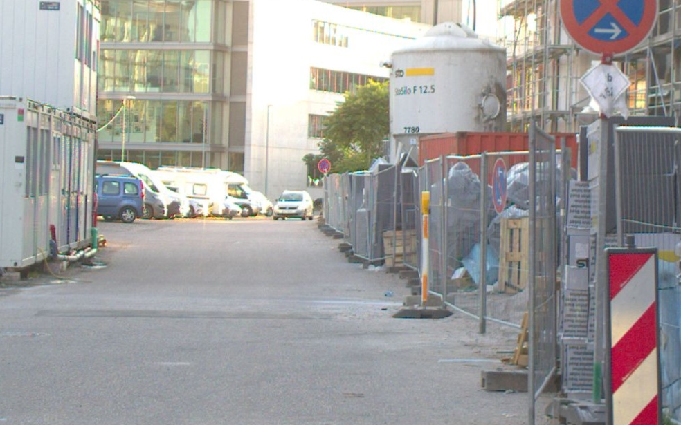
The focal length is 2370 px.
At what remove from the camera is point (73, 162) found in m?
44.4

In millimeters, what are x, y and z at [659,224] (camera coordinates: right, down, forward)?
(2187, 84, 16369)

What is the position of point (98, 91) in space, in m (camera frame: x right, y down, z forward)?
(-5.17, -2.57, 50.56)

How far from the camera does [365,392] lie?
61.0 ft

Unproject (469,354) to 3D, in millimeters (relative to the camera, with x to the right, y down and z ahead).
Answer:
(1239, 1361, 22853)

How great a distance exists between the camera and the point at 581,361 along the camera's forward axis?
18004 millimetres

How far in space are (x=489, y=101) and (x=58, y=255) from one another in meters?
12.5

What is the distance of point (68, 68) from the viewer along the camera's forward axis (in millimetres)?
48504

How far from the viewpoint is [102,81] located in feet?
167

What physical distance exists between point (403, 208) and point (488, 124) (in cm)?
280

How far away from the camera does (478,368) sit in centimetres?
2111

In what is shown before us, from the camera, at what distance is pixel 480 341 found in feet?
82.9

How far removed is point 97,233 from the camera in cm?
5082

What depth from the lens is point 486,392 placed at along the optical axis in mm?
18778
